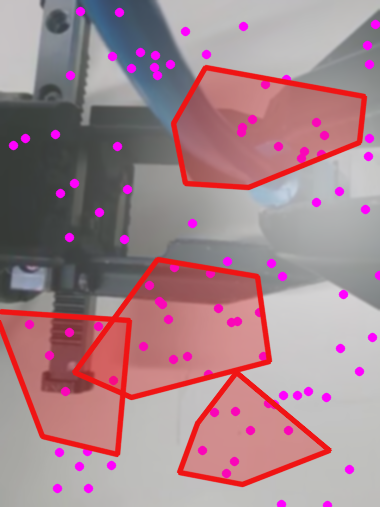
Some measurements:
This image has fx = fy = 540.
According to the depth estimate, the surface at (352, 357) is 154 millimetres from the camera.
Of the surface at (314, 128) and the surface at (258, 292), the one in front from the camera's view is the surface at (314, 128).
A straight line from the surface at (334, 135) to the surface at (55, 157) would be 69 millimetres long.
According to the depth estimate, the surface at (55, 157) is 123 millimetres from the camera.
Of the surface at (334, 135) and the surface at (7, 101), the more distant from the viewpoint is the surface at (7, 101).
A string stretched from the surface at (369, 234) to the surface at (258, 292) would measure 65 millimetres.
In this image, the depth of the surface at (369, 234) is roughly 66 millimetres.
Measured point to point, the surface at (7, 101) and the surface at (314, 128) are 78 millimetres apart.
